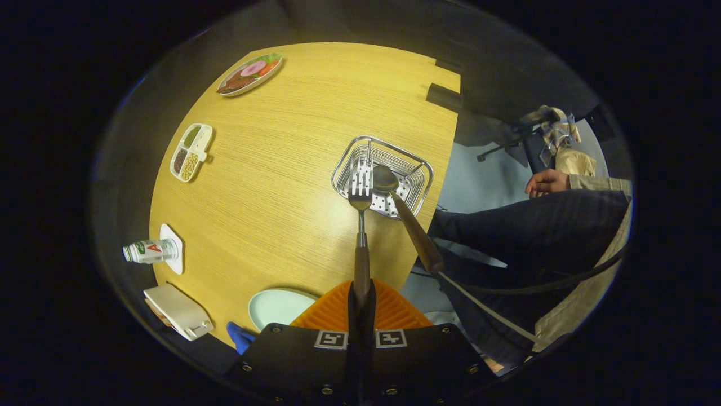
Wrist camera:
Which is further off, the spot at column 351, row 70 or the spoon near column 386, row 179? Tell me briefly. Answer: It's the spot at column 351, row 70.
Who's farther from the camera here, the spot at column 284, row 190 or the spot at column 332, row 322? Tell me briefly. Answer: The spot at column 284, row 190, it's more distant.
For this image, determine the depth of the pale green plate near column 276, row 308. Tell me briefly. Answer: 0.241 m, roughly.
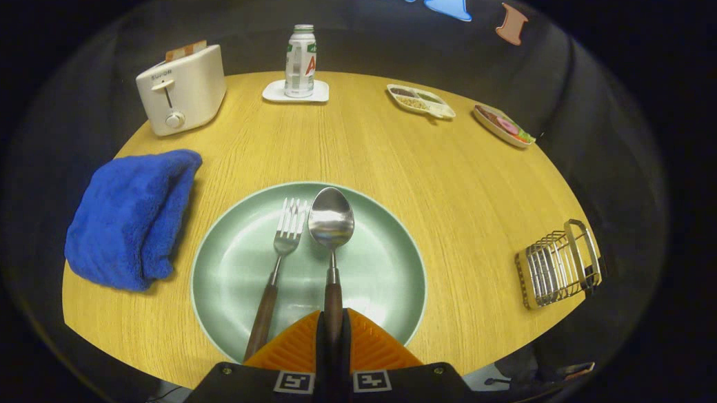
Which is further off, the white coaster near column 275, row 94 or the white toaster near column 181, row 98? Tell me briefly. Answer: It's the white coaster.
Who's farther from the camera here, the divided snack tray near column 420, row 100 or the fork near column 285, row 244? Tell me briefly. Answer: The divided snack tray, it's more distant.
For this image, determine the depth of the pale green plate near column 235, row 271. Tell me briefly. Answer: 0.163 m, roughly.
